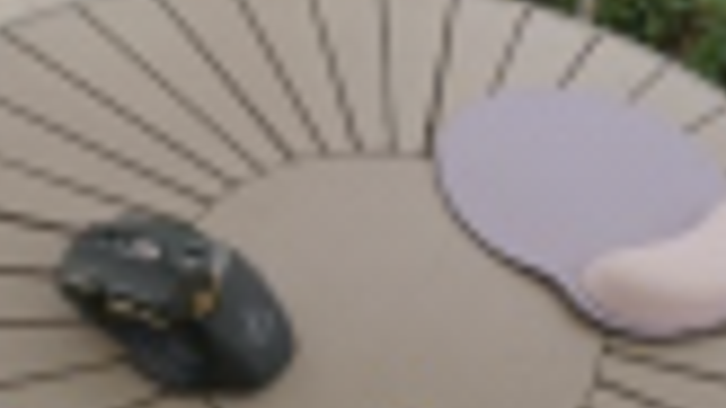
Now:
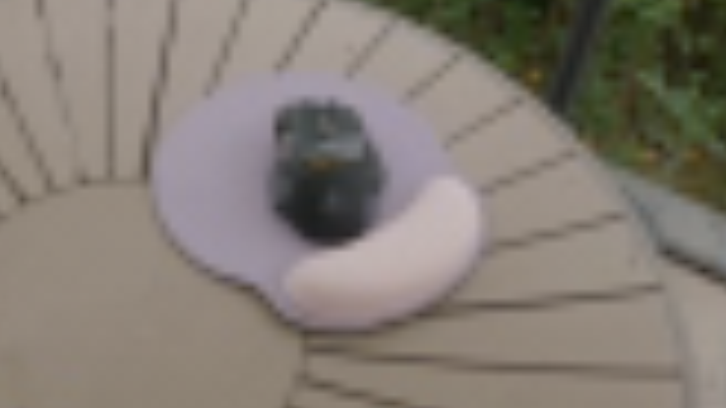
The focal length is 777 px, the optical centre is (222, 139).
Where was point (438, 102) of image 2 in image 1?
[715, 139]
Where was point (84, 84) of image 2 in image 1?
[357, 65]
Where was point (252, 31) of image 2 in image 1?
[530, 48]
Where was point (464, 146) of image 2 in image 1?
out of view
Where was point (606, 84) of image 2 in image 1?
out of view
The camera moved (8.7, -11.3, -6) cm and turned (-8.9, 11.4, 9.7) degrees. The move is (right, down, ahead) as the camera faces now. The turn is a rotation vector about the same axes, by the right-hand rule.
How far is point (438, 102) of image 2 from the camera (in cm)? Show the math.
In image 1: (715, 139)
Lens distortion: too large to triangulate
Depth by eye ~ 65.9 cm
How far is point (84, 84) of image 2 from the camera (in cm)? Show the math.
In image 1: (357, 65)
Lens distortion: small
Corrected for the turn = (357, 65) rotated by (8.9, -11.4, -9.7) degrees = (178, -67)
Shift in y = -67 - 84 = -151 px
Pixels from centre = -67 - 139 = -206 px
Depth = (focal length * move down - pixels from centre * move ahead) / shift = (777 * (-11.3) - (-206) * (-6)) / (-151) = (-8780.1 - 1236) / (-151) = -10016.1 / (-151) = 66.3 cm
